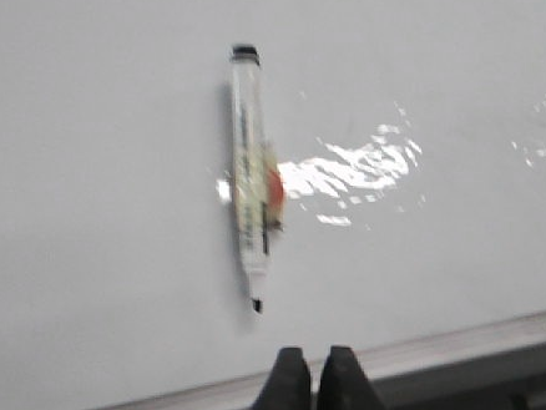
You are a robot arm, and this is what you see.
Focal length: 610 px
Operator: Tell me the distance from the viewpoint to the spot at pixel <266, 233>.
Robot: The spot at pixel <266, 233> sits about 32.9 cm away.
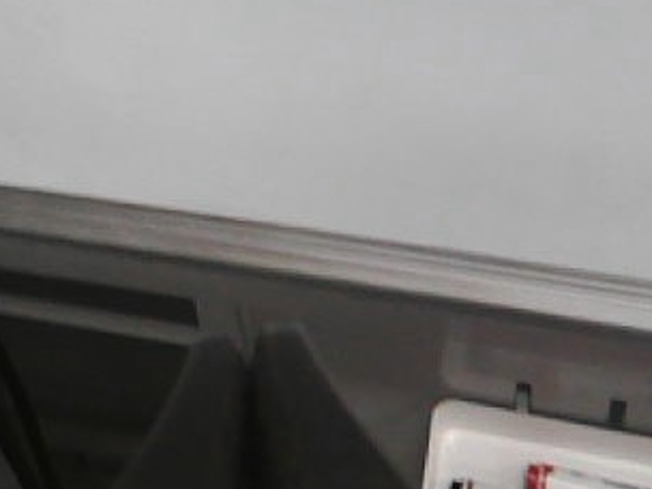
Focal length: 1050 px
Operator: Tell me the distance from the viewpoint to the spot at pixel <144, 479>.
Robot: The spot at pixel <144, 479> sits about 8.5 cm away.
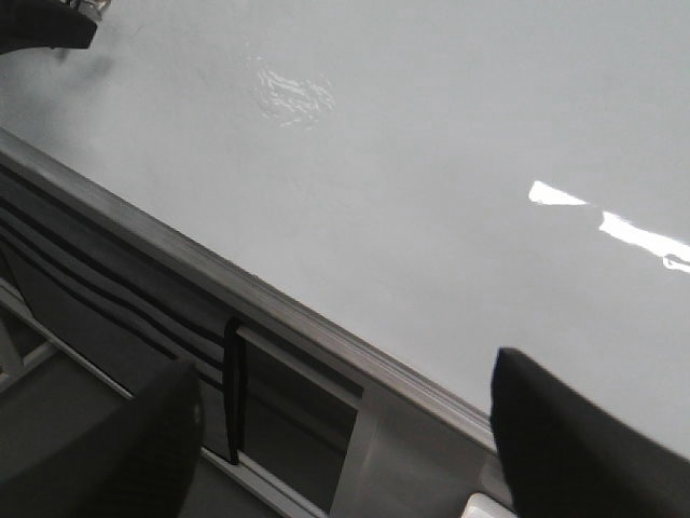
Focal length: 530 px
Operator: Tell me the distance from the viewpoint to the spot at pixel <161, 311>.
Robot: The spot at pixel <161, 311> sits about 53.7 cm away.
